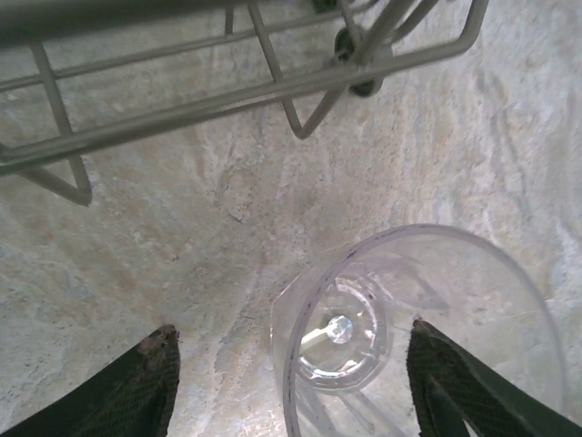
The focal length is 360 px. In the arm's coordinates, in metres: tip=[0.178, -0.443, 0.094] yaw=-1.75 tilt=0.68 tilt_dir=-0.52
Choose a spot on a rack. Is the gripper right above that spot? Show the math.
Rack: pixel (356, 70)
Spot straight below the gripper: (251, 313)
Offset right in the picture ≈ 0.012 m
Offset up in the picture ≈ 0.069 m
Picture right, in the arm's axes = (cos(yaw), sin(yaw)) = (cos(-1.75), sin(-1.75)) = (-0.178, -0.984)
Picture up, in the arm's axes = (-sin(yaw), cos(yaw)) = (0.984, -0.178)
Move = offset right × picture right + offset up × picture up = 0.012 × (-0.178, -0.984) + 0.069 × (0.984, -0.178) = (0.066, -0.024) m
Goal = tip + move = (0.178, -0.443) + (0.066, -0.024) = (0.244, -0.467) m
Distance to move = √(0.066² + (-0.024)²) = 0.070 m
Lined up (within 0.02 m)? 0.070 ≥ 0.02, so no
